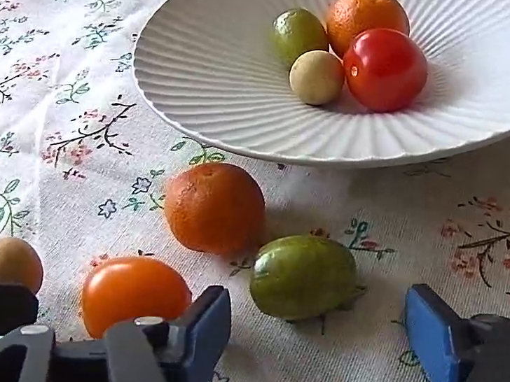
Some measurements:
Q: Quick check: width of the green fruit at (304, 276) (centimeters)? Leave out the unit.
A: 3.5
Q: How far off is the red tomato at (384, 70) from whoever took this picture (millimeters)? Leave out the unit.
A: 217
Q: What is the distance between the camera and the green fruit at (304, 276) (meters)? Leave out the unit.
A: 0.157
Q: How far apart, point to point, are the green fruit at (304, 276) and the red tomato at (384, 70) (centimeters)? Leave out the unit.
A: 10.2
